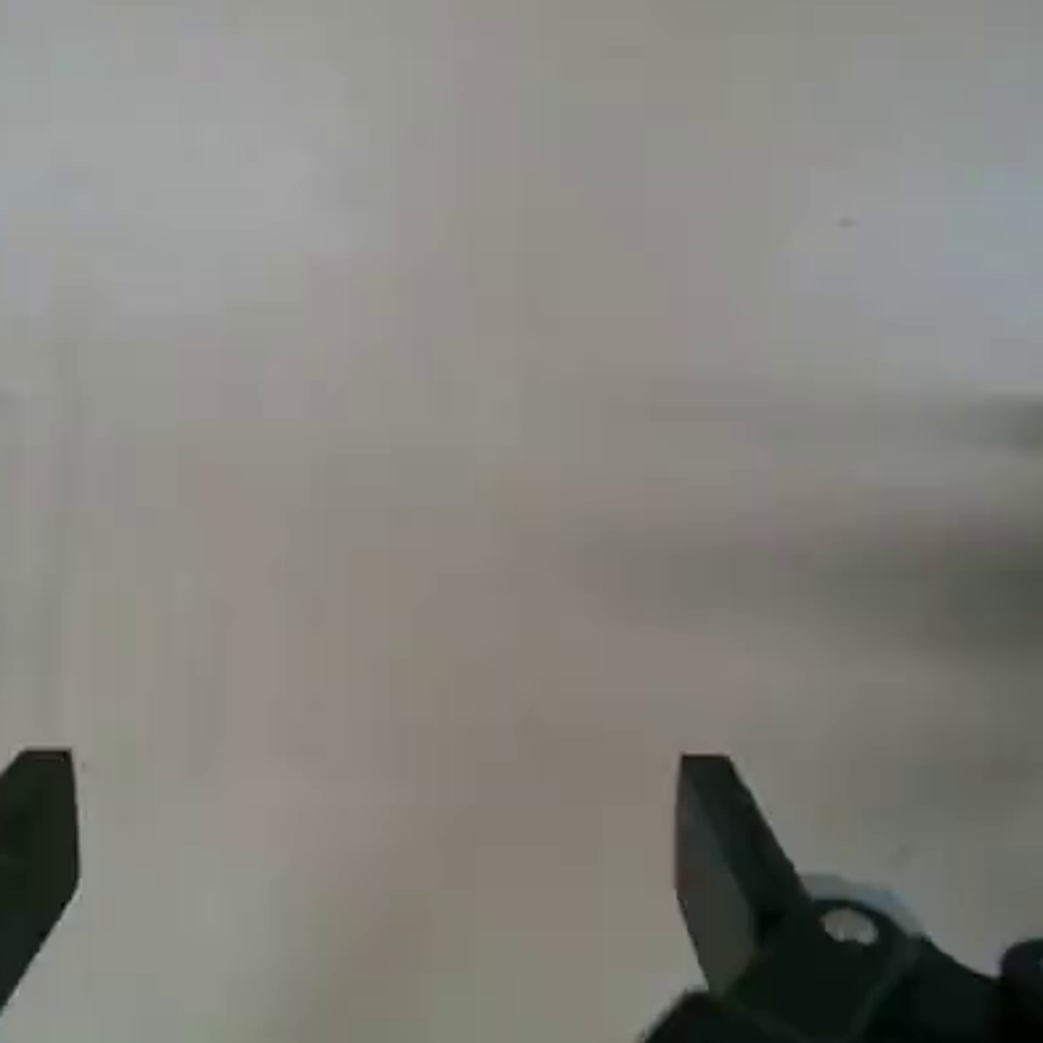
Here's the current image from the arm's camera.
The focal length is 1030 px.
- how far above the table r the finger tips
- ~46.9cm.
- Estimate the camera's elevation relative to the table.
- ~61.5cm.
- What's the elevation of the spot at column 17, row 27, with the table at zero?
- ~0.0cm.
